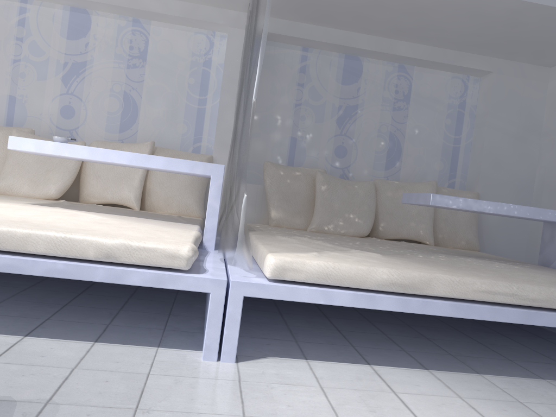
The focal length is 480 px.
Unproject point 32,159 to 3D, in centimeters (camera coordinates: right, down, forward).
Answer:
(-171, -34, 336)

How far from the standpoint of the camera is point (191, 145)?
12.7 ft

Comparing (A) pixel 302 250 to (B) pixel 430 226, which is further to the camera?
(B) pixel 430 226

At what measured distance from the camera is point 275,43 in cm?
394

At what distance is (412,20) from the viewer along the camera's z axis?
3.44 meters

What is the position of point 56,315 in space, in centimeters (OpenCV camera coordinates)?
(-94, 45, 204)

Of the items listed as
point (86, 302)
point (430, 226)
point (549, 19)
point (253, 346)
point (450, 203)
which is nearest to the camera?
point (253, 346)

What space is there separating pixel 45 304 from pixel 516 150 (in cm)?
369

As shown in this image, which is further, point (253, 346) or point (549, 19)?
point (549, 19)

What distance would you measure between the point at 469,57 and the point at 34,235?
3592mm

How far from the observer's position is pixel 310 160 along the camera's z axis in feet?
13.2

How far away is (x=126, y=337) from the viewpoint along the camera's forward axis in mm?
1871

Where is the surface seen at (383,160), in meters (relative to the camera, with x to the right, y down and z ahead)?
(0.90, -0.41, 4.09)

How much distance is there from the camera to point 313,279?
178cm

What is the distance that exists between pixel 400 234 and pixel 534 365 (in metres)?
1.60

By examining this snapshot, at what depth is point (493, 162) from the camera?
401 centimetres

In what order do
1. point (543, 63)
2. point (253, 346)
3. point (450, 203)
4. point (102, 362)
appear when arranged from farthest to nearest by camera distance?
1. point (543, 63)
2. point (450, 203)
3. point (253, 346)
4. point (102, 362)

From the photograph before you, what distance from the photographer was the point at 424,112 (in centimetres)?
413

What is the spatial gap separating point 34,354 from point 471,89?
3.89 meters

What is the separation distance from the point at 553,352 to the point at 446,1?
218cm

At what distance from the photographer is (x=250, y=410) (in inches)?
54.1

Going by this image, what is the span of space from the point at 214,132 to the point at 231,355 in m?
2.47

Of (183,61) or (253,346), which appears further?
(183,61)
